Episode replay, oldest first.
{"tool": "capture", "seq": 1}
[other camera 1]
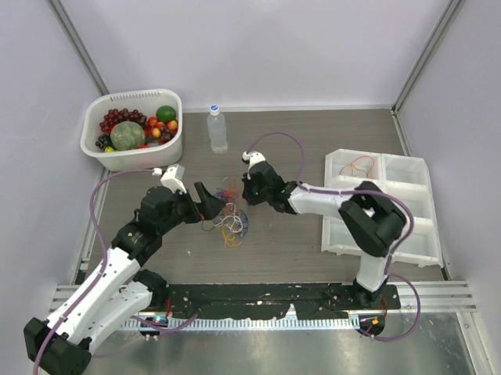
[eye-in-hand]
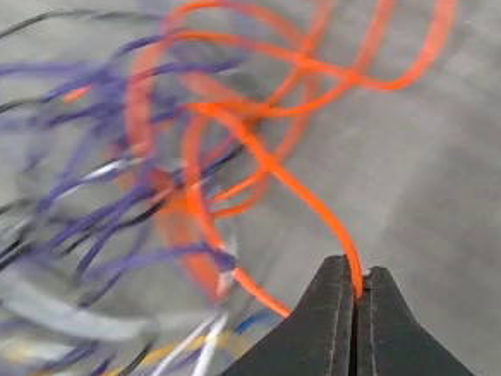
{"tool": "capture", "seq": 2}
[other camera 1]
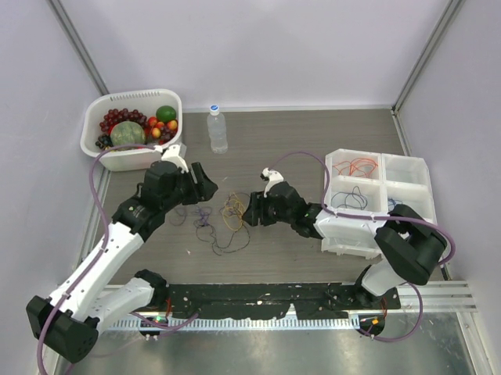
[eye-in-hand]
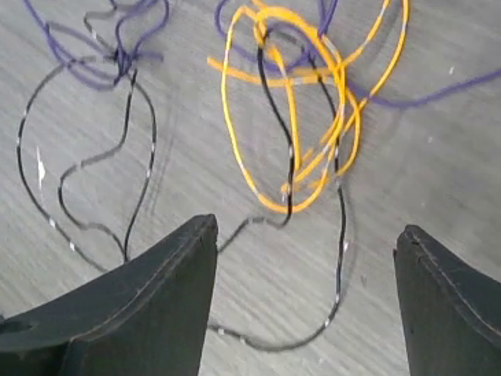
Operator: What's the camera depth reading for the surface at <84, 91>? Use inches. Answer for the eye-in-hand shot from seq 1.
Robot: About 8.9 in
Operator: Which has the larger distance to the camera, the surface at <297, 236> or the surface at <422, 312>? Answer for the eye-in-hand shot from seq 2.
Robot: The surface at <297, 236>
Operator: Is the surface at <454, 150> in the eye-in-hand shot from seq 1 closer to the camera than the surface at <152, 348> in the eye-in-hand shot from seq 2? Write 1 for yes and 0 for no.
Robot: 0
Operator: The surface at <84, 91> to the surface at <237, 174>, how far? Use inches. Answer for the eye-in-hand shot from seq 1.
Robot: About 2.3 in
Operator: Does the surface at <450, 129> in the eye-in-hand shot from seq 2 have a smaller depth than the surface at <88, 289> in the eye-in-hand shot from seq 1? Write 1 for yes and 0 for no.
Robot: 1
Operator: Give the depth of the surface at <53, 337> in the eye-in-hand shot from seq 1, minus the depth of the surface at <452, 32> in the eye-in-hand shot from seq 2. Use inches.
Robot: 2.0 in
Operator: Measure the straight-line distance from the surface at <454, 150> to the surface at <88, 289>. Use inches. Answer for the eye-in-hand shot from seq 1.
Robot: About 4.9 in
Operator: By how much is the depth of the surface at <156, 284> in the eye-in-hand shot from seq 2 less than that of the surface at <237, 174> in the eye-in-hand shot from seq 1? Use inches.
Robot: 4.1 in
